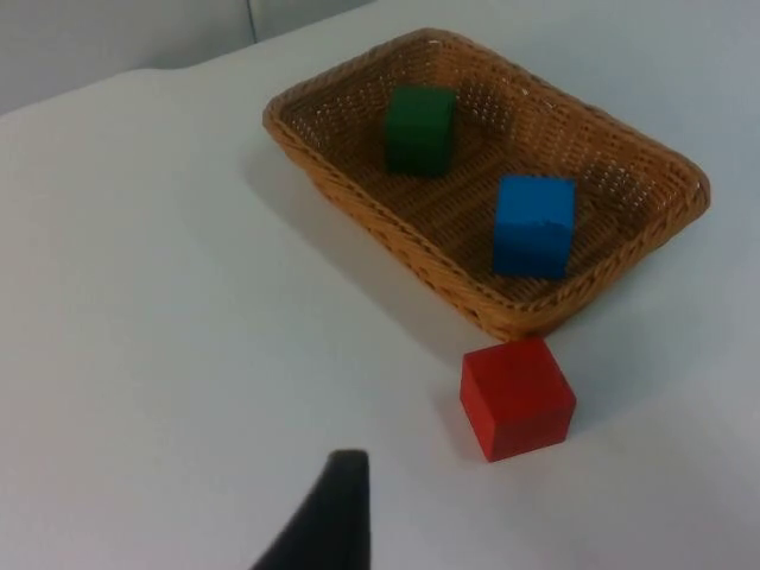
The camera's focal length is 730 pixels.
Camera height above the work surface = 38.9 centimetres
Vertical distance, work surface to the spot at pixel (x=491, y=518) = 0.0 centimetres
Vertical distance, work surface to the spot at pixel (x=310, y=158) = 6.6 centimetres
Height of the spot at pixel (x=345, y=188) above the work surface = 6.4 centimetres
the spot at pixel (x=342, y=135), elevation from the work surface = 2.0 centimetres
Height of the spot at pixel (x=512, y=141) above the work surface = 2.0 centimetres
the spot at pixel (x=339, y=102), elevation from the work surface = 4.5 centimetres
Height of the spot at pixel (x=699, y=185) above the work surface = 6.7 centimetres
